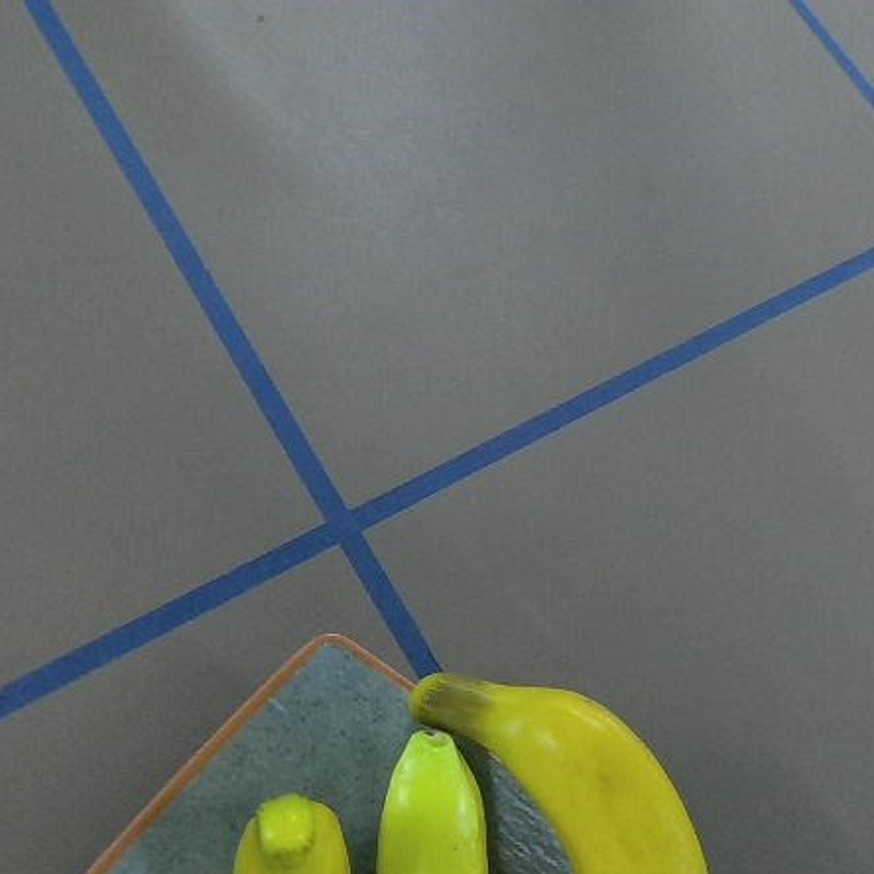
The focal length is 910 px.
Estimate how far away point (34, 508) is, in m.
0.344
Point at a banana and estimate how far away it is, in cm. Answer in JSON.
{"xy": [434, 861], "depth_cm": 26.9}
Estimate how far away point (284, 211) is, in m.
0.415
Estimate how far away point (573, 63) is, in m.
0.492
